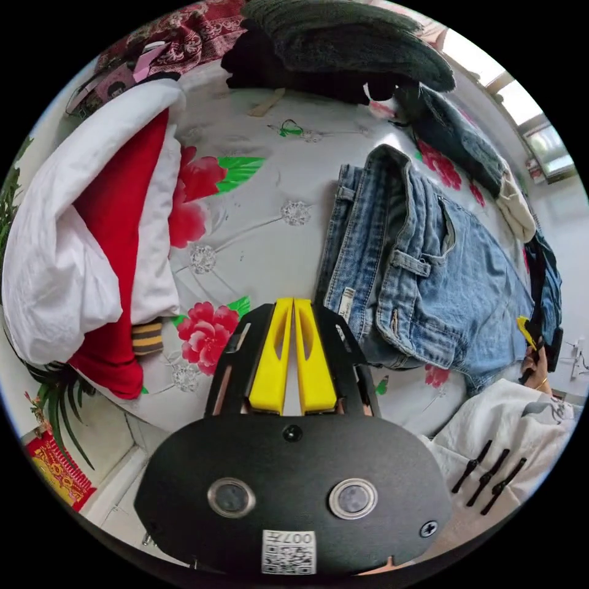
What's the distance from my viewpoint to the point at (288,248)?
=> approx. 17.5 cm
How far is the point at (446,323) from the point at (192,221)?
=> approx. 30.1 cm
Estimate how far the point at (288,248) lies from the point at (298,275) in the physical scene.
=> approx. 3.0 cm
